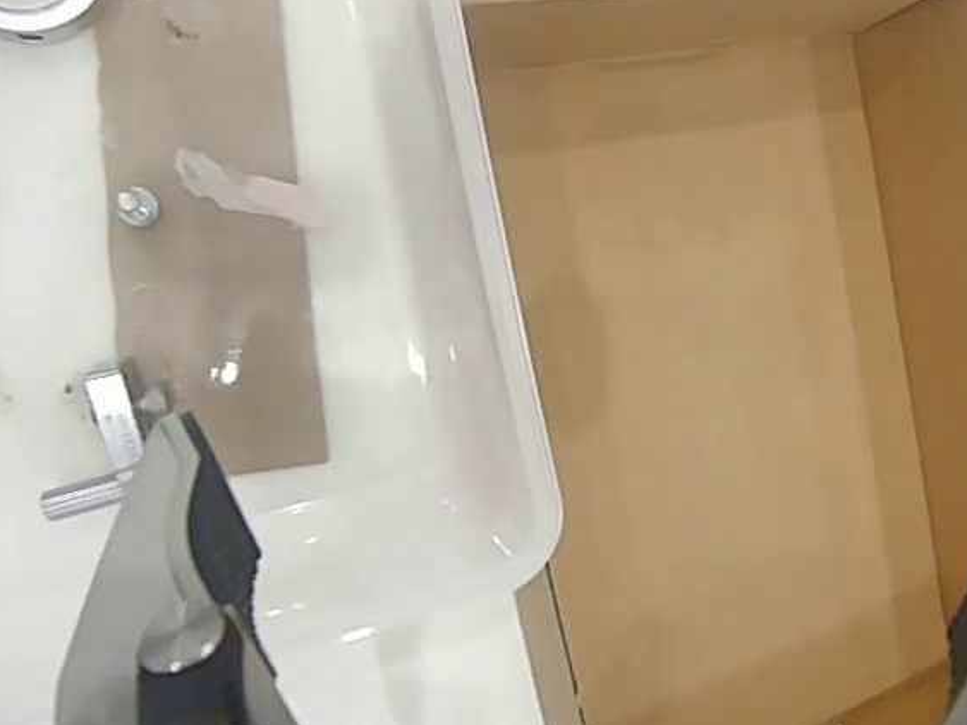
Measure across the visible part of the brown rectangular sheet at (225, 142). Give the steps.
Actual span ≈ 6.0 cm
Endpoints: (104, 155), (292, 135)
Apparent span = sqrt((292 - 104)^2 + (155 - 135)^2) = 189 px
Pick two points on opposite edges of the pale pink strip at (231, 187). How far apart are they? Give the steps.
Actual span ≈ 5.0 cm
Endpoints: (176, 169), (323, 217)
Apparent span = sqrt((323 - 176)^2 + (217 - 169)^2) = 155 px
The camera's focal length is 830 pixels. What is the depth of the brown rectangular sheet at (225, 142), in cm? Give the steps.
Depth = focal length * actual span / apparent span = 830 * 6.0 / 189 = 26.3 cm
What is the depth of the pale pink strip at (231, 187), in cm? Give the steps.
Depth = focal length * actual span / apparent span = 830 * 5.0 / 155 = 26.8 cm
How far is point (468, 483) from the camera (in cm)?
29.8
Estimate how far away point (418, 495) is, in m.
0.303
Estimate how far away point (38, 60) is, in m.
0.250
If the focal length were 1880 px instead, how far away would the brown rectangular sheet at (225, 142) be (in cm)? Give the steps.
Depth = focal length * actual span / apparent span = 1880 * 6.0 / 189 = 59.7 cm
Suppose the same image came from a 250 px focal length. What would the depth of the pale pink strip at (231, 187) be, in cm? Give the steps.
Depth = focal length * actual span / apparent span = 250 * 5.0 / 155 = 8.1 cm
